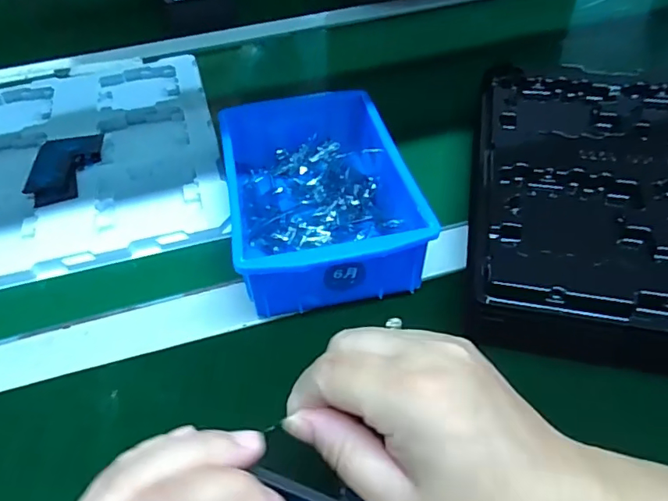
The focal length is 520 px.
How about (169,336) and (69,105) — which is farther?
(69,105)

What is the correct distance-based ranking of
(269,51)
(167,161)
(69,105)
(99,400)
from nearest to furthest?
1. (99,400)
2. (167,161)
3. (69,105)
4. (269,51)

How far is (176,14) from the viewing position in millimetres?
728

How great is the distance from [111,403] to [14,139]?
0.351 m

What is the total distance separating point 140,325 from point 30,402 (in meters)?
0.082

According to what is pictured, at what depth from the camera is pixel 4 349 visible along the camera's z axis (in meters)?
0.355

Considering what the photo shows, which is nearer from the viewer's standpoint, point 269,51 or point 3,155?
point 3,155

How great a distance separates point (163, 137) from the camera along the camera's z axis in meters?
0.514

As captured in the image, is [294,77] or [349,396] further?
[294,77]

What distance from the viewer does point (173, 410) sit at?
1.099 feet

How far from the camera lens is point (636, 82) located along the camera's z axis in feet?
1.551

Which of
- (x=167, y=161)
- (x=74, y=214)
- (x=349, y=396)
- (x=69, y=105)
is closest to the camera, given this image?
(x=349, y=396)

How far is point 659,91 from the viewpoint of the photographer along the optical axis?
1.545ft

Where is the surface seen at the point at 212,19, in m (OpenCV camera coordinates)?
(-0.177, -0.337, 0.745)

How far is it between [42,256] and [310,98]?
26.3cm

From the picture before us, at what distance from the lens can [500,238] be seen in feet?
1.158

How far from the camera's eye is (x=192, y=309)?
0.377 meters

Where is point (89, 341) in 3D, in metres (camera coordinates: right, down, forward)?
(-0.169, 0.063, 0.349)

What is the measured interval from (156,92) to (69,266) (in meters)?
0.278

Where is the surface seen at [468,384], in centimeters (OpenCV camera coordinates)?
(4.6, 4.6, 18.0)

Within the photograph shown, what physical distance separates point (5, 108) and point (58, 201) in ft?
0.756

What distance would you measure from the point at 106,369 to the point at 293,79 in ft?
2.465

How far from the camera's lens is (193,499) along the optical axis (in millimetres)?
147
